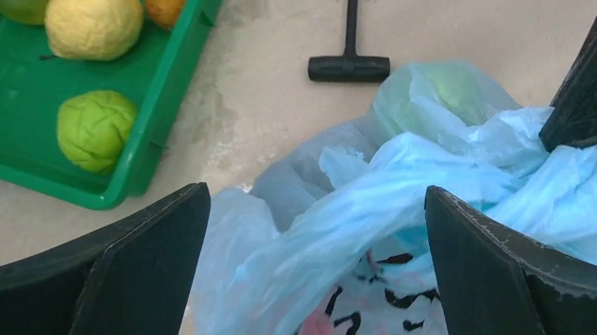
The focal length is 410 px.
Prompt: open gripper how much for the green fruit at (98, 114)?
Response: 5.6 cm

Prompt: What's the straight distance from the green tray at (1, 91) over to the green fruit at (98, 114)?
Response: 16.6 cm

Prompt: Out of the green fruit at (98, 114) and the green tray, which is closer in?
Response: the green fruit

